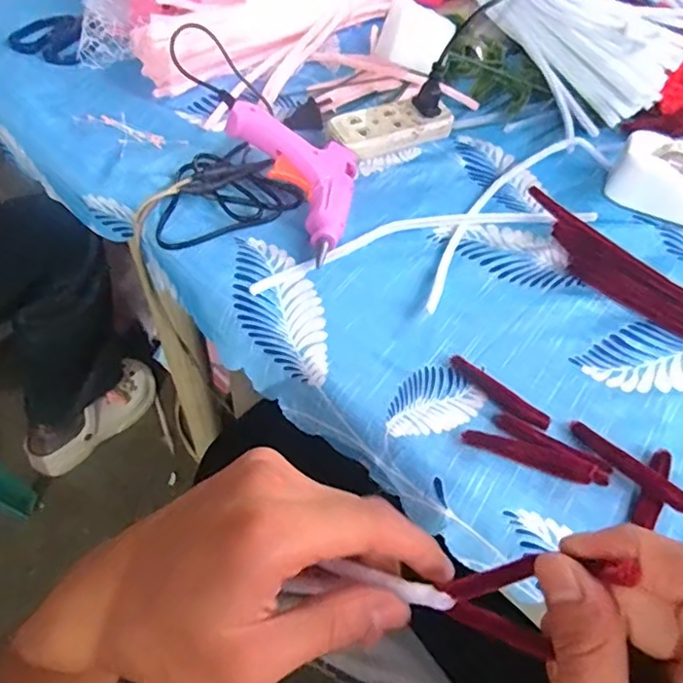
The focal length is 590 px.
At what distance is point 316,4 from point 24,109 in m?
0.290

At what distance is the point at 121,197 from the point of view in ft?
1.532

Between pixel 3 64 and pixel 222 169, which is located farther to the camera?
pixel 3 64

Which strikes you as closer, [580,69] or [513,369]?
[513,369]

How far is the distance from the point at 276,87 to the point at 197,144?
9.5cm

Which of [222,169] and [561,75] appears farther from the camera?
[561,75]

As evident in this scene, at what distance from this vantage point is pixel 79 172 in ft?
1.579

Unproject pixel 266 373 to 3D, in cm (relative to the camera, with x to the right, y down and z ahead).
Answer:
(-5.2, 2.2, 40.7)

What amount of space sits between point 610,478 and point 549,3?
42.7cm

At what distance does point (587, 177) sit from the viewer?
1.723 ft

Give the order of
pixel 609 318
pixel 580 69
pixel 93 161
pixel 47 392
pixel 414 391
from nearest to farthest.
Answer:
1. pixel 414 391
2. pixel 609 318
3. pixel 93 161
4. pixel 580 69
5. pixel 47 392

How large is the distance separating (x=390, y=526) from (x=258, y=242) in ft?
0.907

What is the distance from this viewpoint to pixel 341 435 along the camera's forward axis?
37.9cm

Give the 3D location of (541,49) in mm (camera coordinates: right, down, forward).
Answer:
(186, -272, 552)

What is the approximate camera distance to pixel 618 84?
526 millimetres

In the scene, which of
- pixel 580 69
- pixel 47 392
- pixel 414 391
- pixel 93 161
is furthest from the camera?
pixel 47 392

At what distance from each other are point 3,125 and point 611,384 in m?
0.553

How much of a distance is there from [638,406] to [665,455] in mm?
40

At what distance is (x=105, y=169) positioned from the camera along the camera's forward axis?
477mm

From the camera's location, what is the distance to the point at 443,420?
37.4cm

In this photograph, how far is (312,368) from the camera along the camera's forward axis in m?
0.389

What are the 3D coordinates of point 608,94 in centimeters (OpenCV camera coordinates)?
(24.2, -22.4, 53.8)

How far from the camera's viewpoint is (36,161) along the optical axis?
51.4cm
